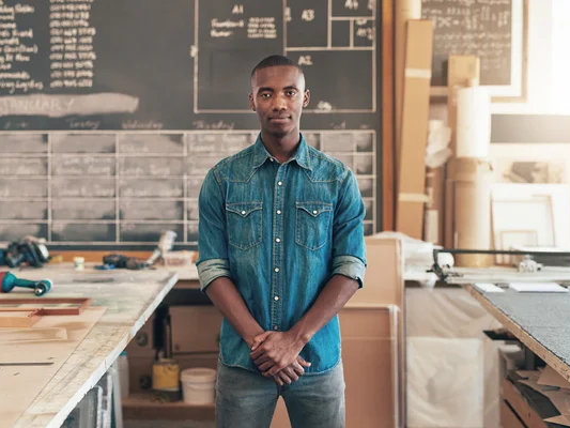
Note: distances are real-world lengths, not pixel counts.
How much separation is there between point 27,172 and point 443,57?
2.53 meters

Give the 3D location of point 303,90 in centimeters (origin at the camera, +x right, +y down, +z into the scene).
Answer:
(5, -34, 176)

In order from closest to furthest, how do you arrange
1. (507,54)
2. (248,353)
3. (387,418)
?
1. (248,353)
2. (387,418)
3. (507,54)

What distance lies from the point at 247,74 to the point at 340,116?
0.59 m

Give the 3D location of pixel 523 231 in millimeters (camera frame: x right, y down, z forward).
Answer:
(1330, 98, 3571)

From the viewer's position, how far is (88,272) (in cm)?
312

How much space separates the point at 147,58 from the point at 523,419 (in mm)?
2788

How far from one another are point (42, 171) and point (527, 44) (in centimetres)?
292

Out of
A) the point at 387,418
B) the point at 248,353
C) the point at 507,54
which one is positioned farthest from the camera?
the point at 507,54

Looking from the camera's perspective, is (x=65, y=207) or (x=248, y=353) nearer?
(x=248, y=353)

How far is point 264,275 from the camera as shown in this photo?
173 centimetres

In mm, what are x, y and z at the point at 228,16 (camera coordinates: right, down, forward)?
(-331, -1151, 3737)

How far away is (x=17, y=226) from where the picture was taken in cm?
378

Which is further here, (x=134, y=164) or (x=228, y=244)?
(x=134, y=164)

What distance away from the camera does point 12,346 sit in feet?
5.35

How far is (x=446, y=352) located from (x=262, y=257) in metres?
1.75

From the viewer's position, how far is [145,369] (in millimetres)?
3620

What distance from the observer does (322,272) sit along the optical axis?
1763mm

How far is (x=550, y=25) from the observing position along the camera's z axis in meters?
3.70

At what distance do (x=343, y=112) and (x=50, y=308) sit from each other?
7.17ft

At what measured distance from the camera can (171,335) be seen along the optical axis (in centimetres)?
359

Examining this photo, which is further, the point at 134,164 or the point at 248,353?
the point at 134,164

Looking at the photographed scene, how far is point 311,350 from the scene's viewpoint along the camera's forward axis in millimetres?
1713
